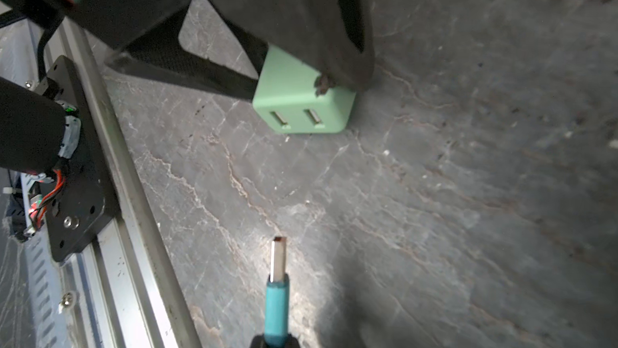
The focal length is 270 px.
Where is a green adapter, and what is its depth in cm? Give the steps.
Pixel: (287, 104)
Edges: (258, 79), (343, 128)
Size in pixels = √((343 − 258)² + (128 − 79)²) = 98 px
Real size ≈ 4.3 cm
Distance = focal length × real size ÷ size in pixels = 270 × 4.3 ÷ 98 = 11.8 cm
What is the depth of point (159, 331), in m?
0.163
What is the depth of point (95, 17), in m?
0.061
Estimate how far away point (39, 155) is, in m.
0.215
